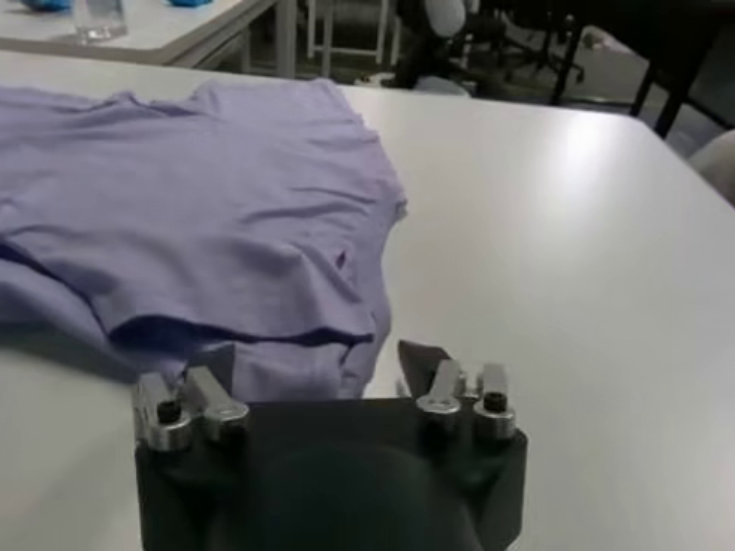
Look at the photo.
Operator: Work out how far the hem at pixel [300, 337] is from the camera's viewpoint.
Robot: 25.8 cm
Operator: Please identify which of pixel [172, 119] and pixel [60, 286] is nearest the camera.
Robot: Pixel [60, 286]
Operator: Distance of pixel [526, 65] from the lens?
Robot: 359.9 cm
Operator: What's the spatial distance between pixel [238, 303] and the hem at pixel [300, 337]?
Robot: 3.9 cm
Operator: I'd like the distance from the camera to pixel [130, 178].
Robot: 36.0 cm
